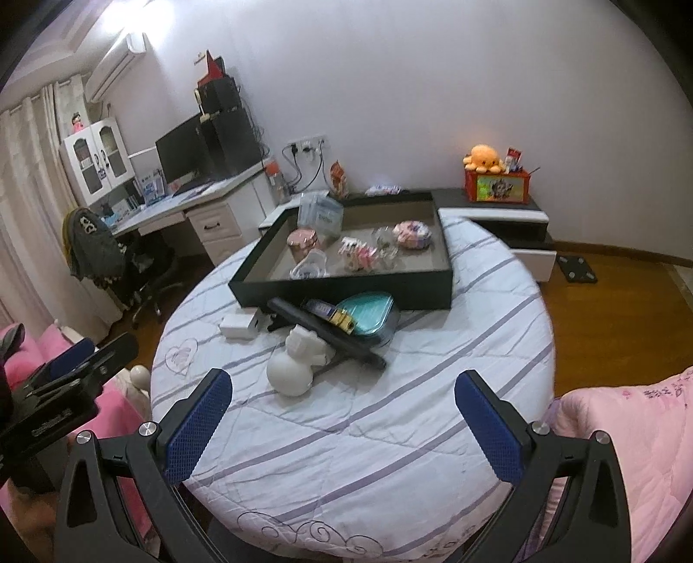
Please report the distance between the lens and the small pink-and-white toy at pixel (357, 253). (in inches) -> 14.0 in
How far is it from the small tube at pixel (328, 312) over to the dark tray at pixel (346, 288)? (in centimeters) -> 4.2 cm
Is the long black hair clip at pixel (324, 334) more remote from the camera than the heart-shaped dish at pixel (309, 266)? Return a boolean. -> false
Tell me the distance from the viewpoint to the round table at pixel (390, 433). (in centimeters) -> 19.9 cm
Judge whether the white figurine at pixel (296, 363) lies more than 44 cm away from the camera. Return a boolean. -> false
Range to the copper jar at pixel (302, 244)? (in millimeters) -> 377 mm
